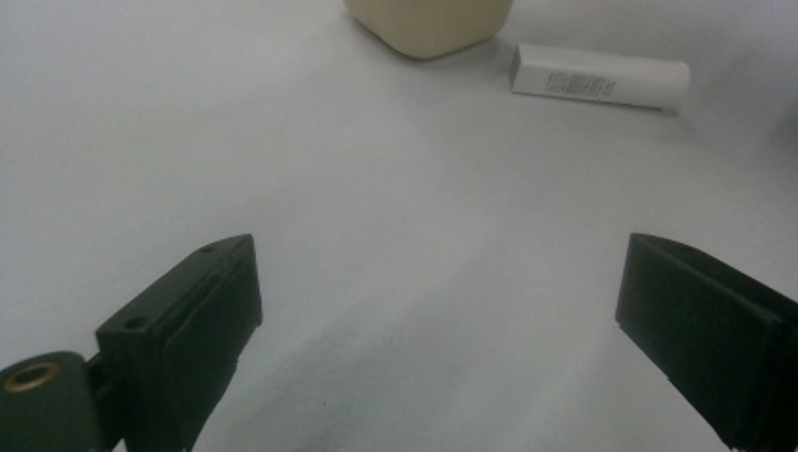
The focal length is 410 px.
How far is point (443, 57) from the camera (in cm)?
23.6
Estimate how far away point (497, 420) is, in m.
0.124
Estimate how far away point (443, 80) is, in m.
0.223
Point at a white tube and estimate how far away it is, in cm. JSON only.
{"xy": [558, 72], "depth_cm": 21.0}
